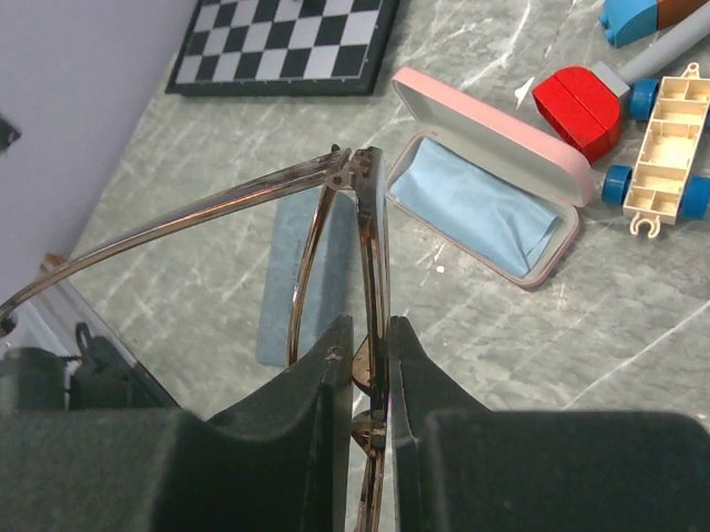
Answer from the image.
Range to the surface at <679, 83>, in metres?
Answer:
0.31 metres
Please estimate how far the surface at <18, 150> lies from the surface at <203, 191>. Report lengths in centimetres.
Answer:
27 centimetres
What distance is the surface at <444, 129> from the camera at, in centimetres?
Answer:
39 centimetres
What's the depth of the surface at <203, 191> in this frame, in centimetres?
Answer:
58 centimetres
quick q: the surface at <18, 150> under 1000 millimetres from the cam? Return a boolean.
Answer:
true
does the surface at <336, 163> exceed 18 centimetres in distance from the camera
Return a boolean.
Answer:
false
